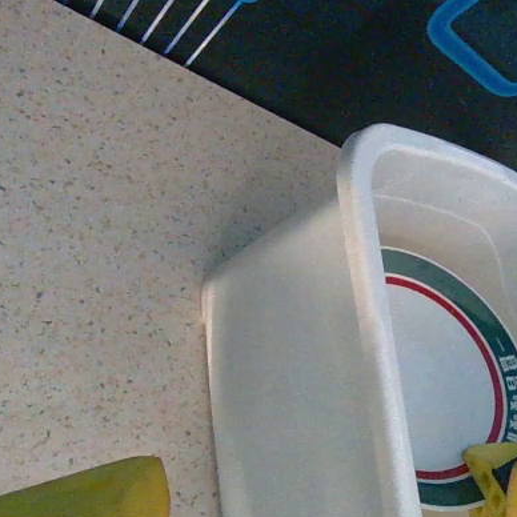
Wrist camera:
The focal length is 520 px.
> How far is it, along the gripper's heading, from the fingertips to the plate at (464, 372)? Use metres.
It's 0.221 metres.
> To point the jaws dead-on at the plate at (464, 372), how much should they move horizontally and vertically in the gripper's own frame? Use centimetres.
It's 8.5 centimetres right and 12.9 centimetres down in the gripper's frame.
